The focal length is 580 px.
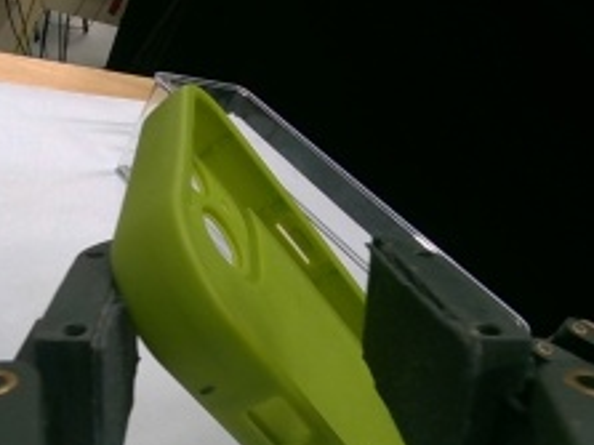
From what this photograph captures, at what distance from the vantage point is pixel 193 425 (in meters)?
0.24

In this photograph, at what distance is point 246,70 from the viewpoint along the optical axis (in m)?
1.46

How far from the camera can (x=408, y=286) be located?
0.302 feet

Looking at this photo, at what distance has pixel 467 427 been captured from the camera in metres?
0.08

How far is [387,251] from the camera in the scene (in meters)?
0.10

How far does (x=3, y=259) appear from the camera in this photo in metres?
0.26

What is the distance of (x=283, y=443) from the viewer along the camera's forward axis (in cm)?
8.5

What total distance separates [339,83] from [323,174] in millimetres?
996

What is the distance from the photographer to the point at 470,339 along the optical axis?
0.08m

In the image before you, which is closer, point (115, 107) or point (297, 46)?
point (115, 107)

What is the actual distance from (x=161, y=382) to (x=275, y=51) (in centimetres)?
126.8

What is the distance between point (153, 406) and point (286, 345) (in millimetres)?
156

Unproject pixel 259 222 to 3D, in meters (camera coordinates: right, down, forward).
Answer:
(-0.010, 0.000, 0.154)

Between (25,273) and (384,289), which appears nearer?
(384,289)

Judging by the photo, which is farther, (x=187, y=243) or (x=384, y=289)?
(x=384, y=289)

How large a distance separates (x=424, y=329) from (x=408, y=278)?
1.0 centimetres

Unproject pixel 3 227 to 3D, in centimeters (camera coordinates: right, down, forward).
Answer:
(-14.8, 0.2, 27.3)
